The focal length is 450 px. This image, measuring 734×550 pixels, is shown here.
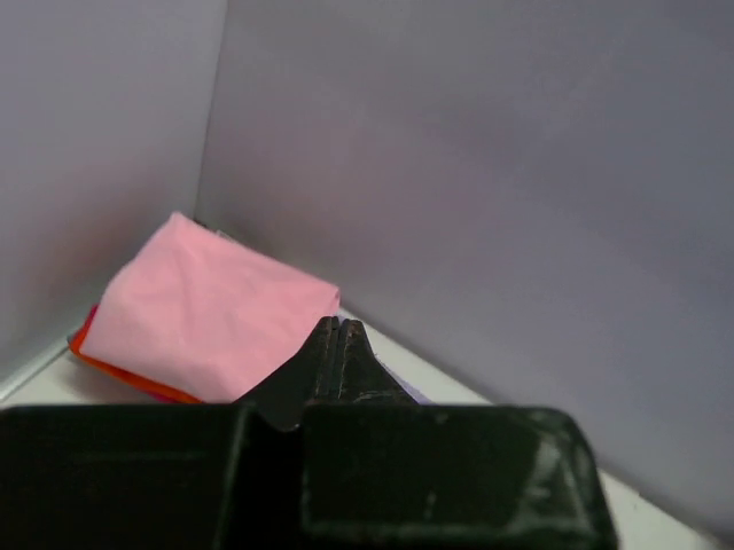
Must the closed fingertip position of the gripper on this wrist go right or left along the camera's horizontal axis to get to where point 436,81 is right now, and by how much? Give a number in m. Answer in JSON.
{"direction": "right", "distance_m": 0.088}

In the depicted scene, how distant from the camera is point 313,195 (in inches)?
24.53

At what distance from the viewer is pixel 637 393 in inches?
23.77

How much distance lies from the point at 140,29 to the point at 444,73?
0.297 m

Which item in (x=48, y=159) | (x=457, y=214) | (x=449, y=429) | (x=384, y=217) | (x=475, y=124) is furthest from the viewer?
(x=384, y=217)

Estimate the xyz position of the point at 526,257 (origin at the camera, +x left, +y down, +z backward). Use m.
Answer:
(-0.207, -0.027, -0.552)

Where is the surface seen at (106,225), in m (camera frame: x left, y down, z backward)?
(0.300, -0.065, -0.532)

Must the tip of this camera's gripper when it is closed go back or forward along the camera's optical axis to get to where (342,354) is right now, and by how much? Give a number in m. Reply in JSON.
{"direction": "back", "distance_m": 0.040}

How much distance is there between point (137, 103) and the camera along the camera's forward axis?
464 mm

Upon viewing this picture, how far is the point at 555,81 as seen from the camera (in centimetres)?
43.3

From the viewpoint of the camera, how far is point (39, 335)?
0.511 metres

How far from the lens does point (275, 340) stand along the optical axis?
19.30 inches

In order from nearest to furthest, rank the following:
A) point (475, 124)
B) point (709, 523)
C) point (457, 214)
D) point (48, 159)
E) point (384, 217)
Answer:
1. point (48, 159)
2. point (475, 124)
3. point (457, 214)
4. point (384, 217)
5. point (709, 523)

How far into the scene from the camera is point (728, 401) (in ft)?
1.828

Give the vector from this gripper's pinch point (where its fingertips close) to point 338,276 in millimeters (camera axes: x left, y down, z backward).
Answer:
(24, -21, -545)

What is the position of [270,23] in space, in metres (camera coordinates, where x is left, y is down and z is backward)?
(0.100, -0.289, -0.505)

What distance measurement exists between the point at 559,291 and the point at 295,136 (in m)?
0.388

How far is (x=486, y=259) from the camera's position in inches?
22.68

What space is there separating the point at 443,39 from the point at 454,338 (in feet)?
1.321

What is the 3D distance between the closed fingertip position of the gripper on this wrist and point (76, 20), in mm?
366

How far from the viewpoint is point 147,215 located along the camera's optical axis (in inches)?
23.81

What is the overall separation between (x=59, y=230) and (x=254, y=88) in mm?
279

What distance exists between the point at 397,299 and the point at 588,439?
367 millimetres

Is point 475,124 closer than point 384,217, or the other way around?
point 475,124

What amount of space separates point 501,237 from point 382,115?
0.205m

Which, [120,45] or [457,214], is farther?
[457,214]

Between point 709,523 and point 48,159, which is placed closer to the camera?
point 48,159
